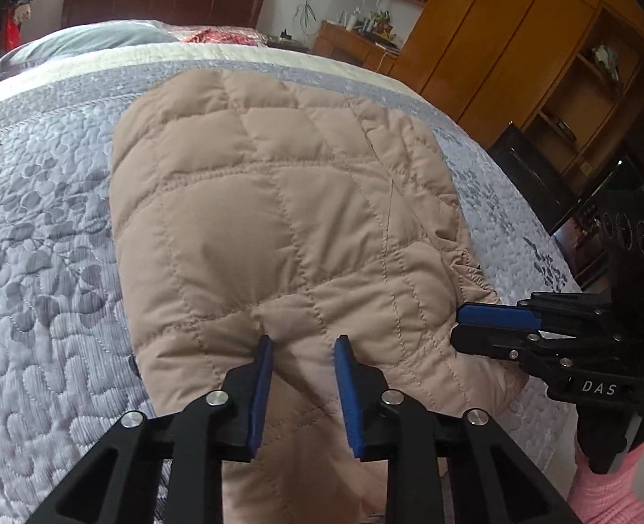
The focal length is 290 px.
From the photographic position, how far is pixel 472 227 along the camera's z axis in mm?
374

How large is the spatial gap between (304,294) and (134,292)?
0.078 meters

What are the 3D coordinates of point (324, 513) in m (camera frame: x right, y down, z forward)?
(0.003, 0.105, 0.086)

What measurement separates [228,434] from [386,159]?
18.7 centimetres

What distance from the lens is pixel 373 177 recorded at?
17.3cm

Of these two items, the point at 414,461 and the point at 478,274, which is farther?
the point at 478,274

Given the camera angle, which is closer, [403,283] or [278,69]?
[403,283]

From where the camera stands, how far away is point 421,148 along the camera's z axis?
0.212m

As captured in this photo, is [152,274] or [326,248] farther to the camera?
[326,248]

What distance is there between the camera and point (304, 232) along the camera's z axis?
136mm

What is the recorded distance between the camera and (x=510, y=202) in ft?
1.764

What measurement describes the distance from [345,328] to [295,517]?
8.9 centimetres

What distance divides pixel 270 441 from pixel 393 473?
6.1cm

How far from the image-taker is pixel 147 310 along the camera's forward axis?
0.103 metres

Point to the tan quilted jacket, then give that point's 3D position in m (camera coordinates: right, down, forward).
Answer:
(284,214), at (-0.018, -0.022, 0.134)

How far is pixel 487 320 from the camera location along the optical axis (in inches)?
6.25

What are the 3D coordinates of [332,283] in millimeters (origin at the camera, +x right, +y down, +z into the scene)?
(5, 10, 135)

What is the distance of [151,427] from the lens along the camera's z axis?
0.198ft

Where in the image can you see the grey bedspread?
[23, 256]
